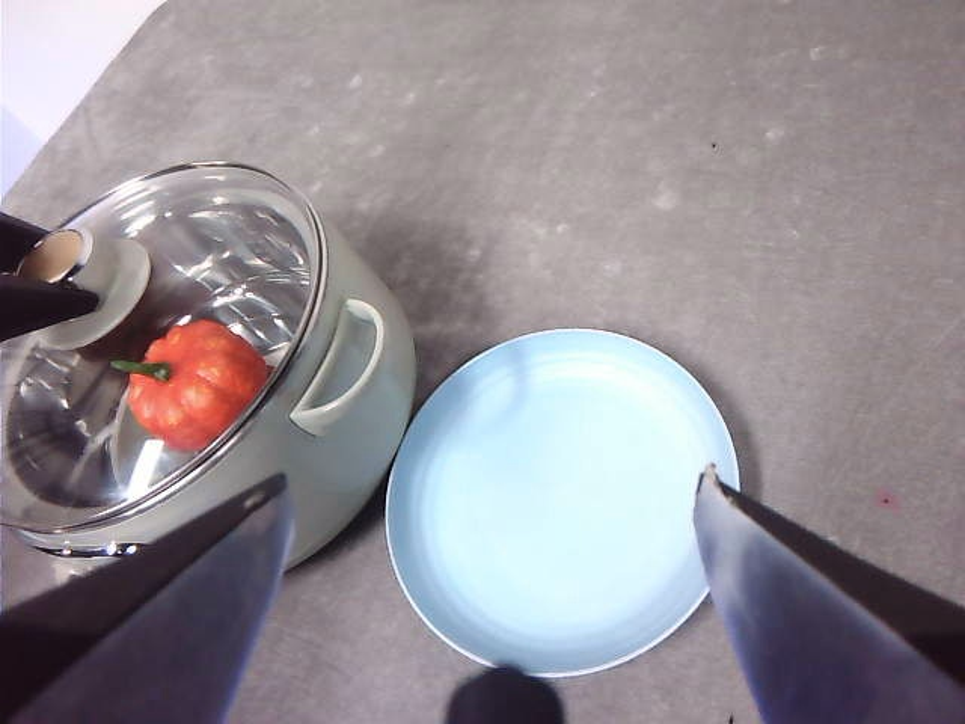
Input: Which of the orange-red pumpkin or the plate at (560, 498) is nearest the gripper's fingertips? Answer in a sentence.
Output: Weighing the orange-red pumpkin against the plate, the one closer to the hand is the plate.
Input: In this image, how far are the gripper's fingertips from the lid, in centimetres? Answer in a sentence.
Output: From the end effector fingertips to the lid it is 39.2 cm.
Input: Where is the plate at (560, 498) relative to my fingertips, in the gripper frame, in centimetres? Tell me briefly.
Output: It's 3.9 cm right, 14.5 cm down and 22.3 cm forward.
